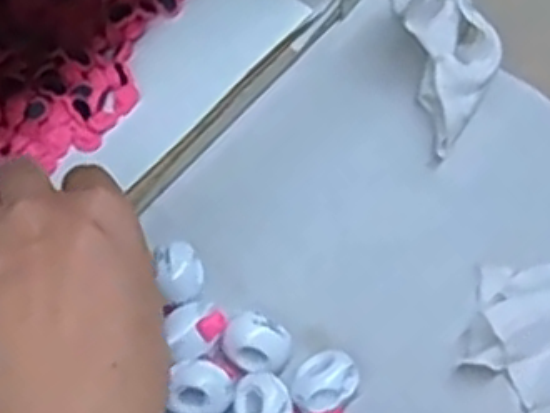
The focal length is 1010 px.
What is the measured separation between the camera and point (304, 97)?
43.4cm

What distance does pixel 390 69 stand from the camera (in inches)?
17.43

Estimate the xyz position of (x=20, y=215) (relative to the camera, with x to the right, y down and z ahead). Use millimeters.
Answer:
(-74, 3, 296)

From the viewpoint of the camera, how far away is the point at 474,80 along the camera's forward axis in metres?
0.419

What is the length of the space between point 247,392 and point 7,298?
10.6 centimetres

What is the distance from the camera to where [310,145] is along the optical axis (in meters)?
0.421

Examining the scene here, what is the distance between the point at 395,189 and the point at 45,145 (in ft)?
0.456

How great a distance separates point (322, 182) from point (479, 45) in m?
0.090

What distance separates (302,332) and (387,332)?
32 millimetres

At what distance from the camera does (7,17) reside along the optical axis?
400 mm

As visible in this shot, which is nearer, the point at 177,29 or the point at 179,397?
the point at 179,397

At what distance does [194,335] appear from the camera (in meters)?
0.361

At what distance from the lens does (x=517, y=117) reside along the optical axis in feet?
1.413

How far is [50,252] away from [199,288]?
0.320 ft

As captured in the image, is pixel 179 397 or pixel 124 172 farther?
pixel 124 172

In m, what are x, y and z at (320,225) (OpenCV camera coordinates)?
(0.018, 0.008, 0.401)

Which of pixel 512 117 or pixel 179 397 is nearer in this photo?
pixel 179 397

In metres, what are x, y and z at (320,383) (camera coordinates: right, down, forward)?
(0.016, 0.062, 0.350)

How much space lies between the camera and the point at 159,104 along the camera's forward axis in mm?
405

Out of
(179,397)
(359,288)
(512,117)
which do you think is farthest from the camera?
(512,117)

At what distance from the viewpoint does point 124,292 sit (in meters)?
0.289

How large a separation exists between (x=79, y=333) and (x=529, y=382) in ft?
0.589

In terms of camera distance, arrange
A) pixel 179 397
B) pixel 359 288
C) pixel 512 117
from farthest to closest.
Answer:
pixel 512 117, pixel 359 288, pixel 179 397
